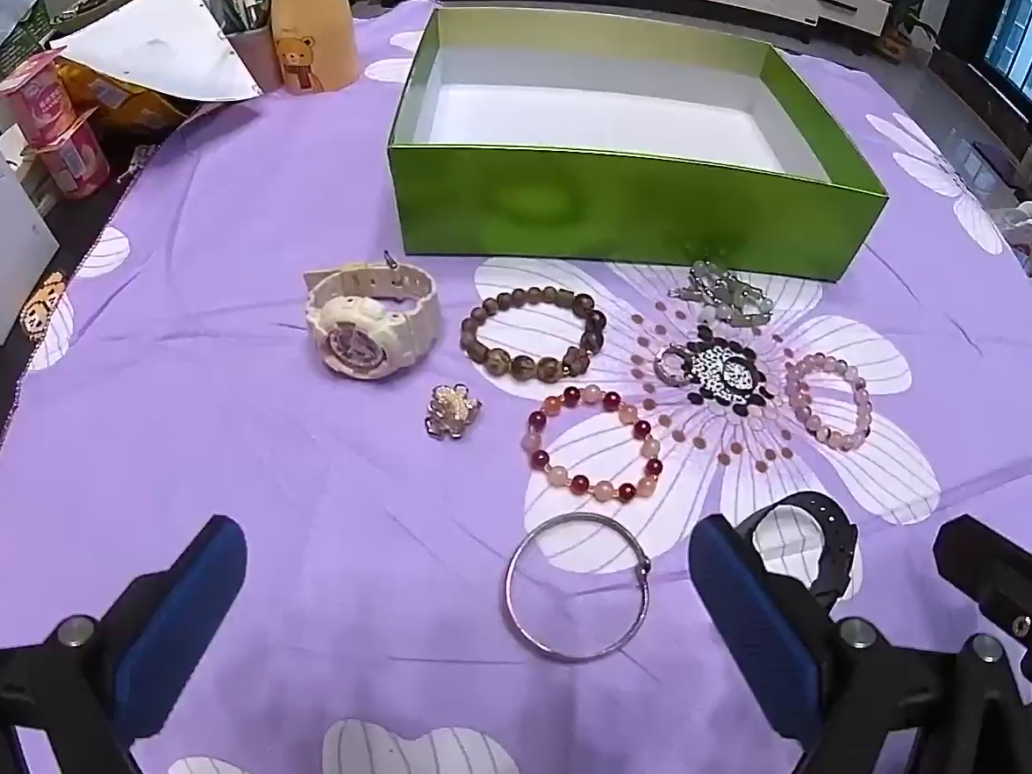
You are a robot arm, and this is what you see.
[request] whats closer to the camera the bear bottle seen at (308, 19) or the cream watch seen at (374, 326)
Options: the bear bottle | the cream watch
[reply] the cream watch
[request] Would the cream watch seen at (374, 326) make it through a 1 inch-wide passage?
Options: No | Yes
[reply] No
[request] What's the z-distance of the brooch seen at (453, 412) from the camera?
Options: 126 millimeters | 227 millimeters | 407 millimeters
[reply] 227 millimeters
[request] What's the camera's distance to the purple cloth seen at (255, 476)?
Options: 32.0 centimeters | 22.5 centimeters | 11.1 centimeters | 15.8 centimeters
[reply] 22.5 centimeters
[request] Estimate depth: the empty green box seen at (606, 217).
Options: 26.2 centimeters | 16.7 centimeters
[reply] 26.2 centimeters
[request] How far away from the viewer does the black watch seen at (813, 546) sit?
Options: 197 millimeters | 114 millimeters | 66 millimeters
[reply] 197 millimeters
